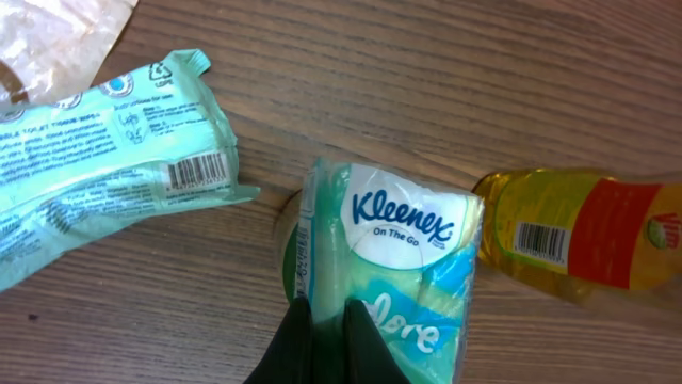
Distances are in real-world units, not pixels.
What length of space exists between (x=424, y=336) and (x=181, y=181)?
0.120 metres

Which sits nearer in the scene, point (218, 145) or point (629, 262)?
point (629, 262)

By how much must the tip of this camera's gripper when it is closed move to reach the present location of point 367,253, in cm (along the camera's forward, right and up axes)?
(0.2, 0.8, 1.7)

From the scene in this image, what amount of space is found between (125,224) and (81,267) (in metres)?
0.034

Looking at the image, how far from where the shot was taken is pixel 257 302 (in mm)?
189

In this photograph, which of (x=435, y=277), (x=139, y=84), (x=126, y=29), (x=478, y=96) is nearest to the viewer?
(x=435, y=277)

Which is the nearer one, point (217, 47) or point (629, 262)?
point (629, 262)

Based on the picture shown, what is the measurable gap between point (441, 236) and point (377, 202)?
22 millimetres

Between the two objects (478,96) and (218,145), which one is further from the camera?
(478,96)

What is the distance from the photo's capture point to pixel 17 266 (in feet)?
0.459

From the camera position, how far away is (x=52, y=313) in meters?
0.166

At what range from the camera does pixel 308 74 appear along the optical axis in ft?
0.622

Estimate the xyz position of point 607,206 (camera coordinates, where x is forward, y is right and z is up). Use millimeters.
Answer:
(134, 106, -6)

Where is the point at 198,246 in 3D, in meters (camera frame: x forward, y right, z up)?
(0.181, -0.073, -0.030)

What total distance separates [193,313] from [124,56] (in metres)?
0.134

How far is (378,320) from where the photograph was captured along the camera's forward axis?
98 millimetres

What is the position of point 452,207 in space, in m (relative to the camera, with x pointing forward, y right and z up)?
(0.102, 0.034, -0.005)

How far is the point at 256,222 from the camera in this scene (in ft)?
0.613

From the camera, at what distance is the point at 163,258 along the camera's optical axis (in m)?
0.177

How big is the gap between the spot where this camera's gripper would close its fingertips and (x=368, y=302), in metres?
0.010

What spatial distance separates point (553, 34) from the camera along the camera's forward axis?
227mm

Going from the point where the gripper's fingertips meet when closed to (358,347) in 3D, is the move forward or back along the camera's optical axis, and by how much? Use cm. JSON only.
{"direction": "back", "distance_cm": 2.8}

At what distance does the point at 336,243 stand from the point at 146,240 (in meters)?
0.129

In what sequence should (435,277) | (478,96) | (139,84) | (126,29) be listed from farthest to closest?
(478,96), (126,29), (139,84), (435,277)

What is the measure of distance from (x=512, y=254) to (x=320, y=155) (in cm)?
11.3

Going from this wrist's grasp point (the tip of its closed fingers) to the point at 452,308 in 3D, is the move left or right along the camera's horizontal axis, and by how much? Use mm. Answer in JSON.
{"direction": "right", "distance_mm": 35}

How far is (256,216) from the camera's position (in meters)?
0.187
